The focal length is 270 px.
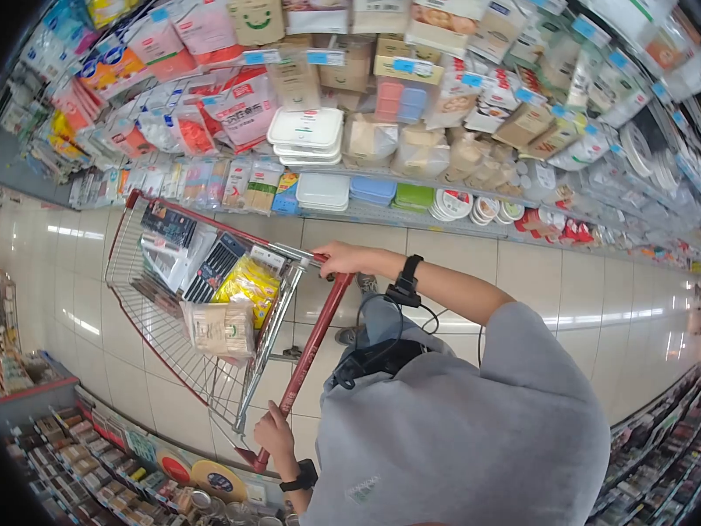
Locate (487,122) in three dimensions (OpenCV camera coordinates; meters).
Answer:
(0.420, -0.437, 0.674)

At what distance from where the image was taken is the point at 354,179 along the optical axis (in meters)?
1.19

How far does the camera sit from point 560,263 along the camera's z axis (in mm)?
1459

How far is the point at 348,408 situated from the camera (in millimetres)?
386

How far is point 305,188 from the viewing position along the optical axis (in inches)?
50.12

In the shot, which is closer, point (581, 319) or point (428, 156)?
point (428, 156)

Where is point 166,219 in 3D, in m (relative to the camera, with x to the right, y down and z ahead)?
(-0.684, -0.151, 0.814)

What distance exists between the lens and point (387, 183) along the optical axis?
1152 millimetres

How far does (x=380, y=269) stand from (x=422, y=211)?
956mm

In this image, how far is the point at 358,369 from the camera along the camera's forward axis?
19.60 inches

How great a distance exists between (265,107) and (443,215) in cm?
97.5

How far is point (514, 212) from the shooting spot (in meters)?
1.24

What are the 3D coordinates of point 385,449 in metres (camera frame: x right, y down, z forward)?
(0.036, 0.216, 0.254)

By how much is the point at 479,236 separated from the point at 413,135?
886 millimetres

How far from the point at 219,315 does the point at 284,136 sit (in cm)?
62.2

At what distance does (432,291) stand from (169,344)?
33.12 inches

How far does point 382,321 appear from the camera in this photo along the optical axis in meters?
0.79

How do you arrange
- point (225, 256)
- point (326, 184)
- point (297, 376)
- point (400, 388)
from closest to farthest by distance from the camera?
1. point (400, 388)
2. point (297, 376)
3. point (225, 256)
4. point (326, 184)

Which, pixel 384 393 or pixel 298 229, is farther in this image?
pixel 298 229

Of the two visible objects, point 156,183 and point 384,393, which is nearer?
point 384,393

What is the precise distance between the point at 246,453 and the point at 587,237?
1933 mm

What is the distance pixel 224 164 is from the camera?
51.45 inches

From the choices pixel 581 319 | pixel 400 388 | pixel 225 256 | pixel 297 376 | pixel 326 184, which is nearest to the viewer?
pixel 400 388
